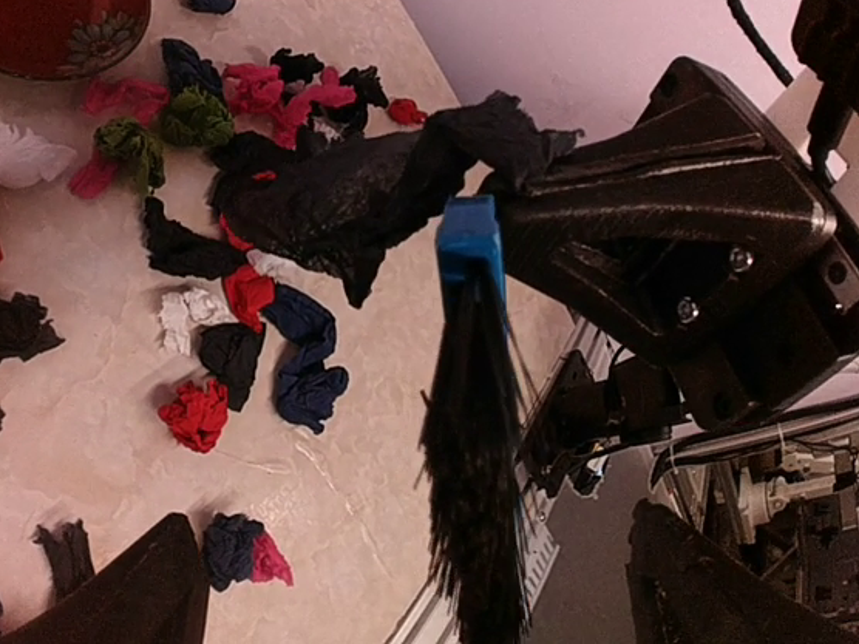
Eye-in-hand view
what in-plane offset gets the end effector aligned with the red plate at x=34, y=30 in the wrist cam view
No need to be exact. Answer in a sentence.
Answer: Go 9 inches left and 4 inches up.
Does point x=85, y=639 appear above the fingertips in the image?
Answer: No.
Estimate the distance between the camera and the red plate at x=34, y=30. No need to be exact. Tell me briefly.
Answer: Around 10 inches.
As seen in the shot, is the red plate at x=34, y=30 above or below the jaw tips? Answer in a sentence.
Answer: The red plate at x=34, y=30 appears above the jaw tips in the shot.
